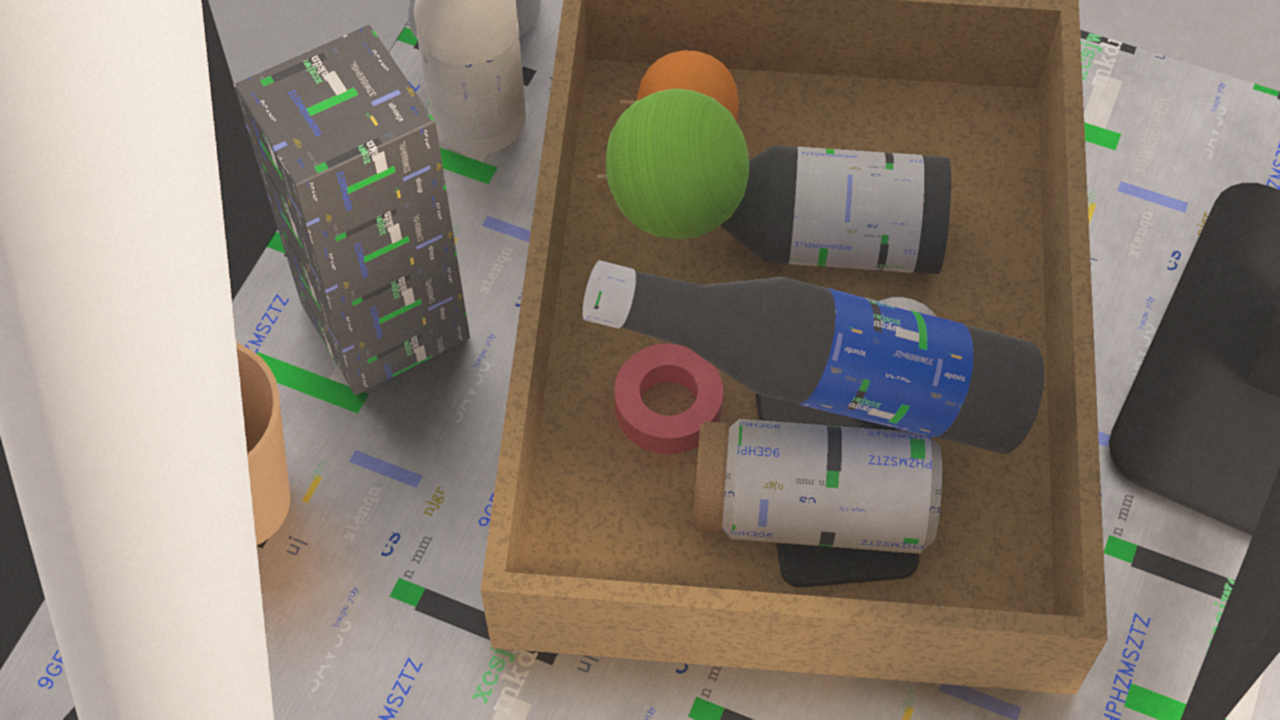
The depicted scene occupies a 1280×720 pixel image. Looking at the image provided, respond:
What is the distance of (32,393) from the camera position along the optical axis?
481 mm

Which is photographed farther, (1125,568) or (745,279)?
(745,279)

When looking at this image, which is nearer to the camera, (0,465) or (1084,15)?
(0,465)

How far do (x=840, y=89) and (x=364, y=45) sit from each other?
0.350 m

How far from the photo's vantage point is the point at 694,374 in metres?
1.006

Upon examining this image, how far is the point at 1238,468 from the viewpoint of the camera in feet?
3.244

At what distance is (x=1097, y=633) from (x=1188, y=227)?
0.312 meters

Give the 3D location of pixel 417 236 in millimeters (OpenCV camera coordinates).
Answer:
(-114, -63, 936)

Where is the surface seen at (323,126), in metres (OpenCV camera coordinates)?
(-0.150, -0.110, 0.868)

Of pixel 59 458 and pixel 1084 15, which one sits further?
pixel 1084 15

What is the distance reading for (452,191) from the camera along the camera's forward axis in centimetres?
109.5

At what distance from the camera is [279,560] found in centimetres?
97.4

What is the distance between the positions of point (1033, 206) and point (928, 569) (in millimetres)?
246

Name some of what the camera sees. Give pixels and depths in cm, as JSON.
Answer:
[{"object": "box", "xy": [359, 205], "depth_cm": 88.9}]

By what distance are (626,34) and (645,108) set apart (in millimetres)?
161

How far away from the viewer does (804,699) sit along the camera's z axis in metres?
0.935

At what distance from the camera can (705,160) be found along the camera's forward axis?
0.958m

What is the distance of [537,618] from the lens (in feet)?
2.983
